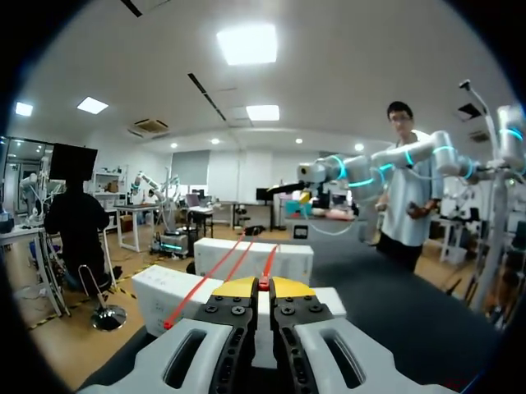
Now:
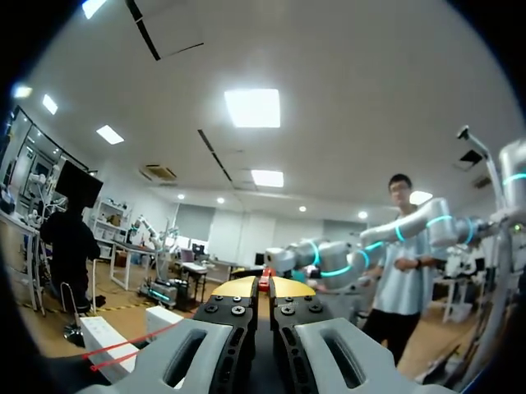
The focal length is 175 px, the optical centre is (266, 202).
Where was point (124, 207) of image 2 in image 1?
[119, 171]
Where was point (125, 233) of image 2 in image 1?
[124, 197]
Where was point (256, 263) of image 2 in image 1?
[258, 198]
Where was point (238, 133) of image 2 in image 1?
[231, 71]
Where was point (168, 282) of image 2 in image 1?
[177, 232]
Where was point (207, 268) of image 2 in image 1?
[213, 208]
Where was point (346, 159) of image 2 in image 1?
[343, 92]
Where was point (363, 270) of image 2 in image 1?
[380, 187]
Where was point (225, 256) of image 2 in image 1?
[226, 196]
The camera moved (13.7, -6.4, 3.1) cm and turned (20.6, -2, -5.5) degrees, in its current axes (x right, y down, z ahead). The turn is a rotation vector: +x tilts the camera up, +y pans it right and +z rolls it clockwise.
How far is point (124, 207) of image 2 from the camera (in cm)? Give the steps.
Match in image 1: (119, 171)
Lens distortion: too large to triangulate
Depth by eye ≈ 362.7 cm
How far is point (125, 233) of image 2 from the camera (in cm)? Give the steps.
Match in image 1: (124, 197)
Lens distortion: too large to triangulate
Depth by eye ≈ 360.2 cm
